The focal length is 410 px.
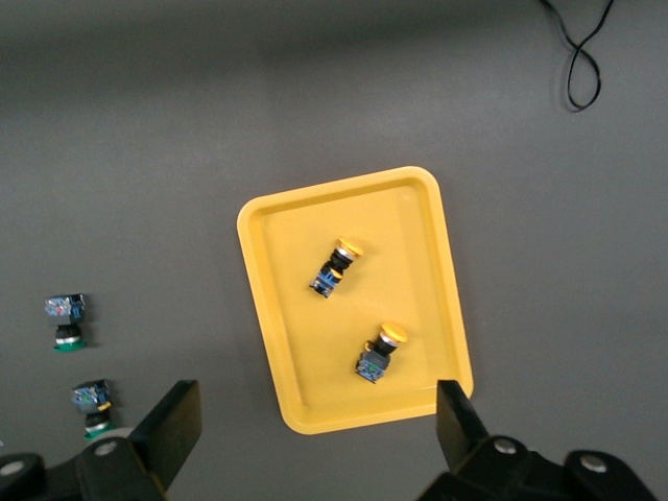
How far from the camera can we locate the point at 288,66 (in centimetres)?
53.1

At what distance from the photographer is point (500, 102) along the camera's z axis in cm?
52.2

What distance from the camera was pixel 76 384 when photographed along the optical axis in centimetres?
60.3

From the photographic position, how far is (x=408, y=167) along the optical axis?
510 mm

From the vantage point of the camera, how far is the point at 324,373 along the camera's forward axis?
1.895 ft

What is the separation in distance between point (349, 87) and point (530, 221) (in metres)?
0.301

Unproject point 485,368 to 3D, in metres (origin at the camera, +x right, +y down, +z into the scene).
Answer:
(0.210, 0.165, 0.566)

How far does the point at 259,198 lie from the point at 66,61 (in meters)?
0.331

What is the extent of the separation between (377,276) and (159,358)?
0.342 metres

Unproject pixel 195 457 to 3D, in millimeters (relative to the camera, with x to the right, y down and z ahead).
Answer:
(-214, 312, 608)

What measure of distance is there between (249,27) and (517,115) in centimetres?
36.9

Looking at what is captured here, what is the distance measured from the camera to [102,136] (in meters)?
0.555

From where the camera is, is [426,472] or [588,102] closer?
[588,102]

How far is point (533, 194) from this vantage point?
0.534 m

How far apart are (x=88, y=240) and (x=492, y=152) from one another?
575mm

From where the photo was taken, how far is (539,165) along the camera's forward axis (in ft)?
1.735

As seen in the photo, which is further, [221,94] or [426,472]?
[426,472]

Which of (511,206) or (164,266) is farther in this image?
(164,266)

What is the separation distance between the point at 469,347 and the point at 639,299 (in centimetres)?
23.7

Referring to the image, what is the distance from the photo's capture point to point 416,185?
1.730ft

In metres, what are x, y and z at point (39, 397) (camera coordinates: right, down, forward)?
(-0.453, 0.221, 0.608)
